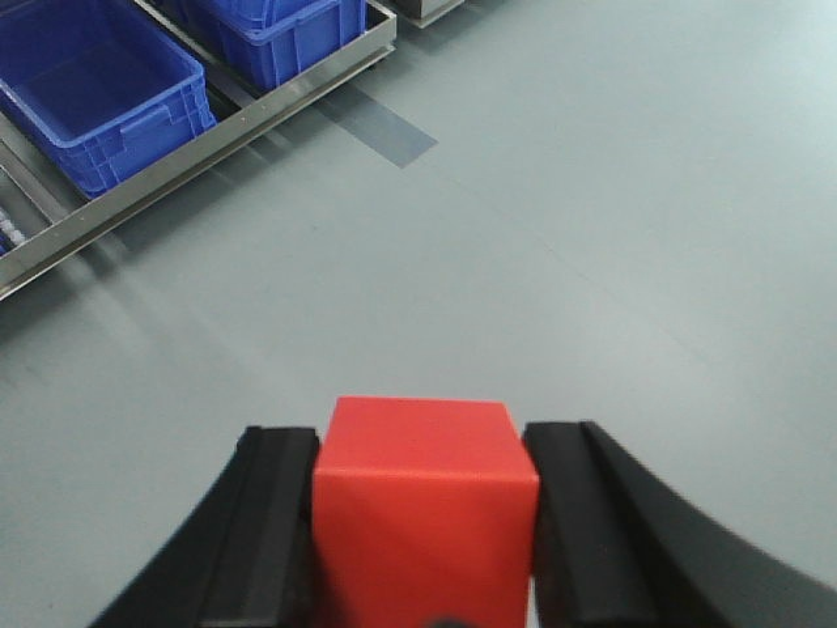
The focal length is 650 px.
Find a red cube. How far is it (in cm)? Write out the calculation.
Pixel: (425, 484)
Edge pixels: (313, 512), (535, 512)
Apparent size = 535 - 313 = 222 px
Real size: about 3.6 cm
Depth = focal length * real size / apparent size = 650 * 3.6 / 222 = 10.5 cm
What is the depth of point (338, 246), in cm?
143.4
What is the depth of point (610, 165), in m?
1.614
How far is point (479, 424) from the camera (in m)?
0.123
